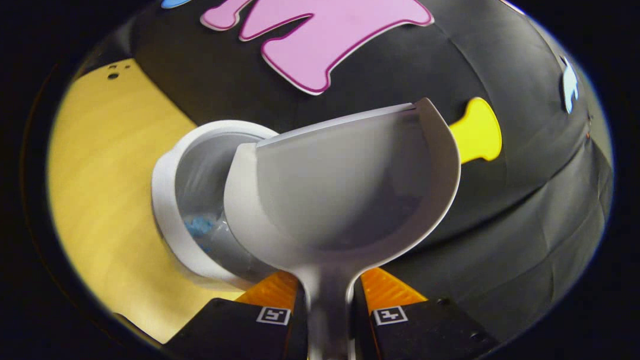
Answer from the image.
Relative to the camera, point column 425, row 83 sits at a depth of 28 cm.
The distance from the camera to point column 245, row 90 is 35 cm.
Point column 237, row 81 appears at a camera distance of 34 cm.
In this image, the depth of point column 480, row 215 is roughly 43 cm.
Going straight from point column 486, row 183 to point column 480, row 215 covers 13 cm.
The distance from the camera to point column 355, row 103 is 33 cm.
